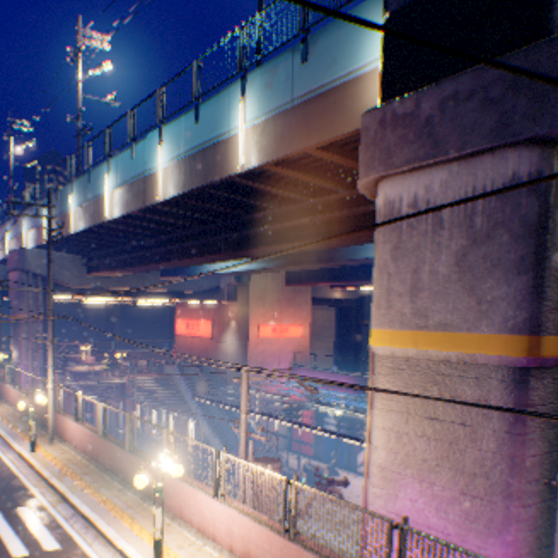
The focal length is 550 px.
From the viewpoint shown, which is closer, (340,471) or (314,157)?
(314,157)

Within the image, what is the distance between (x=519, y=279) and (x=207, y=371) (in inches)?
1583

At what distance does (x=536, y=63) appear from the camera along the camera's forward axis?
8890mm

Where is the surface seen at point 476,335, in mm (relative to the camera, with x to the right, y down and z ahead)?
(3121, 989, 9173)

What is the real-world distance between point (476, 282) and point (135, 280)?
31.5m

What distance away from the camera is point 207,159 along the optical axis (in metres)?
17.5

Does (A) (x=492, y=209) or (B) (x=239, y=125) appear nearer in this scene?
(A) (x=492, y=209)

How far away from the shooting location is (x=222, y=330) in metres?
46.3

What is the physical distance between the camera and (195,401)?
41088mm

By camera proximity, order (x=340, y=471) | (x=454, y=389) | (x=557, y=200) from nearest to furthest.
(x=557, y=200) → (x=454, y=389) → (x=340, y=471)

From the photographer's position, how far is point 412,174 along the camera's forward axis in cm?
1048

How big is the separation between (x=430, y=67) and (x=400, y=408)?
5.94m

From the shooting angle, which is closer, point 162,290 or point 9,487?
point 9,487

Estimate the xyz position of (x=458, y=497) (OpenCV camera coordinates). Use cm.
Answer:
(299, 373, 914)

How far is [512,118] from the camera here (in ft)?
29.7

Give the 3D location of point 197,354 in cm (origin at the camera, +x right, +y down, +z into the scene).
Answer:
(-766, 714, 4938)

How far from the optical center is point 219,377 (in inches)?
1788

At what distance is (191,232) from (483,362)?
1711cm

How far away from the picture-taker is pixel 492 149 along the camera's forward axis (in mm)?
9315

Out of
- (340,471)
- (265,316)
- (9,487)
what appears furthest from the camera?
(265,316)

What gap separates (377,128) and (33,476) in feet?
47.9

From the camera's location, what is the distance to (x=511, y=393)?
8727mm

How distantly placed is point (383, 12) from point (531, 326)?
721 cm
